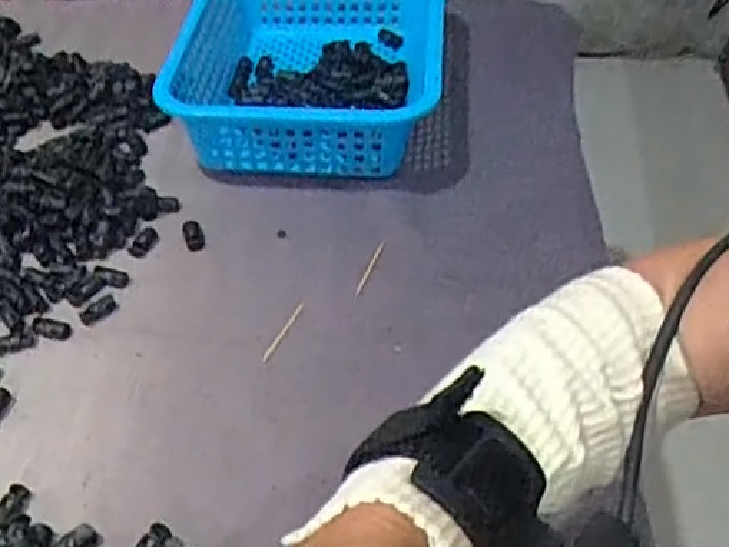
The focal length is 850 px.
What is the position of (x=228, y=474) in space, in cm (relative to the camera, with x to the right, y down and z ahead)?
(-8.1, 12.0, 49.7)

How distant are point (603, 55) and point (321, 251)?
1.395 meters

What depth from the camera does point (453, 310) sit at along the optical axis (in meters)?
0.595

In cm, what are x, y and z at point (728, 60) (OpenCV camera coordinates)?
(74.4, -43.5, 190.9)

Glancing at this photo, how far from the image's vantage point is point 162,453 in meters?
0.505

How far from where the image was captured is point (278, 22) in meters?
0.882

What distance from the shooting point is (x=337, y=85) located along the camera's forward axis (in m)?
0.784

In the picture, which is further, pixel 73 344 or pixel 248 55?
pixel 248 55

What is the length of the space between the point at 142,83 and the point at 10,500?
0.438m

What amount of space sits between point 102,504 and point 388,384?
195 millimetres

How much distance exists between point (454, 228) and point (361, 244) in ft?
0.232

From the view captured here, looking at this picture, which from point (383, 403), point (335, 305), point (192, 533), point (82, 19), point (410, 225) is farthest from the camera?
point (82, 19)

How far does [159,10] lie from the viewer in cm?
96.9

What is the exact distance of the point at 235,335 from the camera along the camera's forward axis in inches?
22.91

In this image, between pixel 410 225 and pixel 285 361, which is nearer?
pixel 285 361

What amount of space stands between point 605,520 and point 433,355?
0.921 feet

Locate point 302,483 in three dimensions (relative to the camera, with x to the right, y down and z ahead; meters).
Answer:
(-0.036, 0.123, 0.491)

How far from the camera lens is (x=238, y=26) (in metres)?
0.850

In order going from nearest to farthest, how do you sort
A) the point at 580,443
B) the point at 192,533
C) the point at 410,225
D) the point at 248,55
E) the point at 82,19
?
the point at 580,443, the point at 192,533, the point at 410,225, the point at 248,55, the point at 82,19

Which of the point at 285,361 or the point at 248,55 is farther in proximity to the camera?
the point at 248,55

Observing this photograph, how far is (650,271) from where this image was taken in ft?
1.066

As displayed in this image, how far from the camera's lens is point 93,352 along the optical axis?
567 millimetres

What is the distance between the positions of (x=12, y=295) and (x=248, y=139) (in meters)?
0.221
